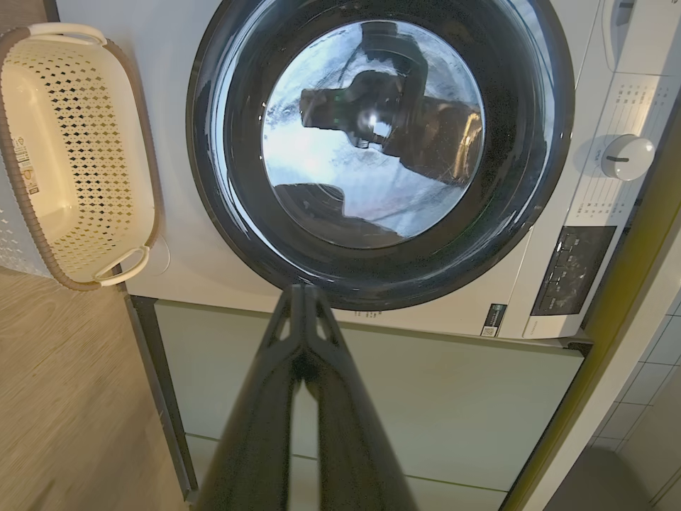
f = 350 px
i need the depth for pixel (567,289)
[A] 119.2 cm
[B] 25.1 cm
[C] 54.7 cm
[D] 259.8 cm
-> [C]
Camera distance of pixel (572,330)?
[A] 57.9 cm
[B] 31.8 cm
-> [A]
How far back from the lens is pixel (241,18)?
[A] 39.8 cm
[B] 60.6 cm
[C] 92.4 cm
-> [A]
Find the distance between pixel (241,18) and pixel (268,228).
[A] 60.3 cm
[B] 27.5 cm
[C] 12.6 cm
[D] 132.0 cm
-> [B]
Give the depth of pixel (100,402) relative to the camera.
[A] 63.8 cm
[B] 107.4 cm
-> [A]
